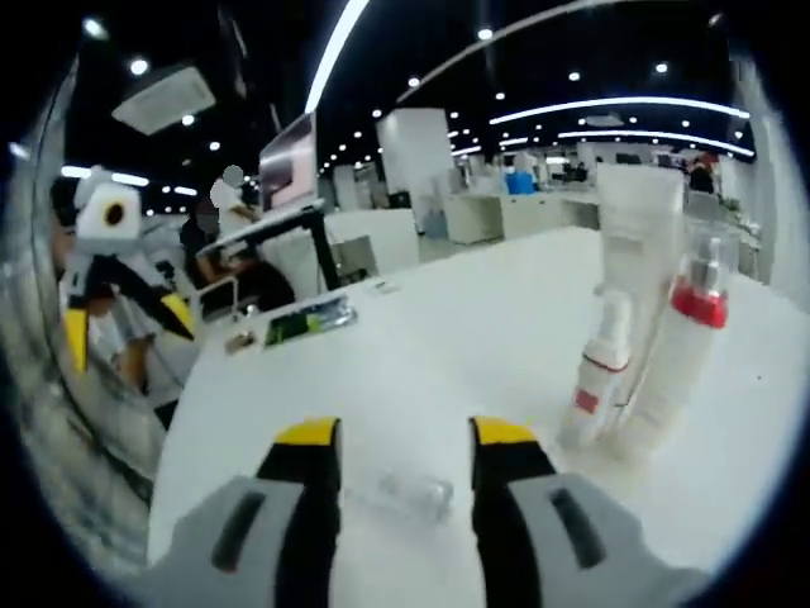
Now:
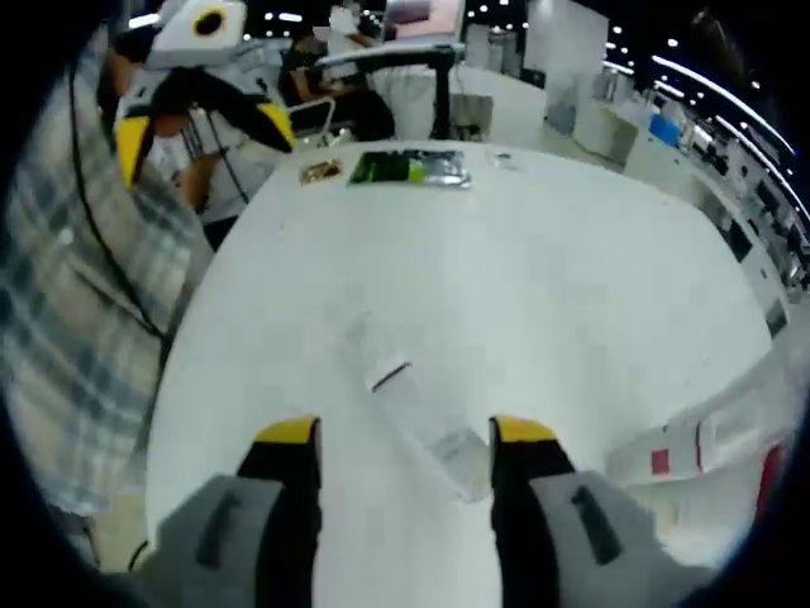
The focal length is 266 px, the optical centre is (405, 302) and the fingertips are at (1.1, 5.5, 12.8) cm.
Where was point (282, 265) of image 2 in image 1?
[230, 420]
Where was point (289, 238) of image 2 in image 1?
[227, 402]
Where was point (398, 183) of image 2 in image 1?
[302, 335]
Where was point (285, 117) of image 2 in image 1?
[193, 303]
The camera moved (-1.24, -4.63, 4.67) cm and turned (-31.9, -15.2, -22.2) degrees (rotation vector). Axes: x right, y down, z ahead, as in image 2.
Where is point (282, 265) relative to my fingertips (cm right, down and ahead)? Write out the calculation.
In image 1: (230, 420)
Lens distortion: too large to triangulate
Depth ~ 22.2 cm
Right of the camera ~ -11.2 cm
Down from the camera ~ -3.3 cm
From the fingertips = (right, down, depth) - fingertips = (-11.2, -3.3, 22.2) - (1.1, 5.5, 12.8) = (-12.3, -8.8, 9.4) cm
Would the fingertips close on that exact spot? no
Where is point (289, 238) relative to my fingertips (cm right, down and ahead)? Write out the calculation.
In image 1: (227, 402)
Lens distortion: too large to triangulate
Depth ~ 24.4 cm
Right of the camera ~ -11.7 cm
Down from the camera ~ -6.4 cm
From the fingertips = (right, down, depth) - fingertips = (-11.7, -6.4, 24.4) - (1.1, 5.5, 12.8) = (-12.8, -11.9, 11.6) cm
Would the fingertips close on that exact spot? no
